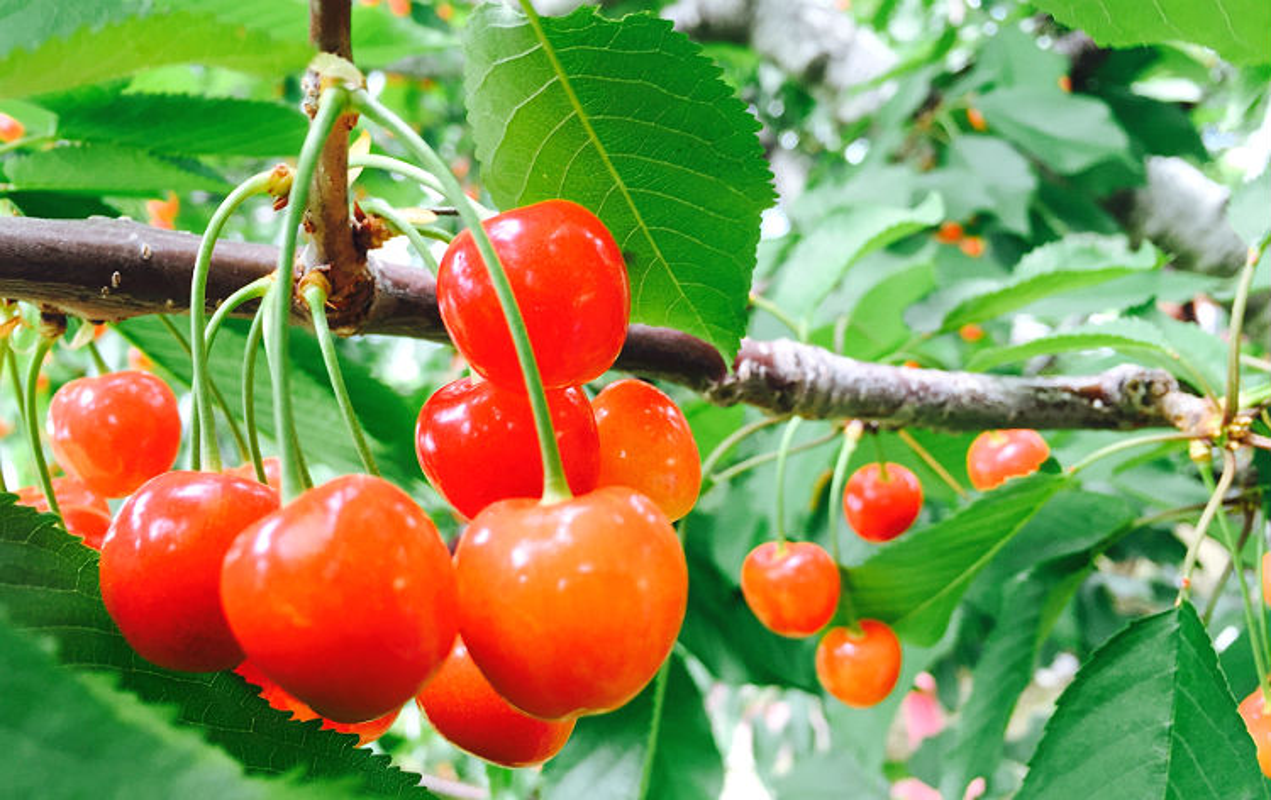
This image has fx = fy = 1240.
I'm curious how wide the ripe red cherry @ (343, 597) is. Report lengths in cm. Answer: 2.1
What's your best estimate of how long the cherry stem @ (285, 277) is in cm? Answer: 4.1
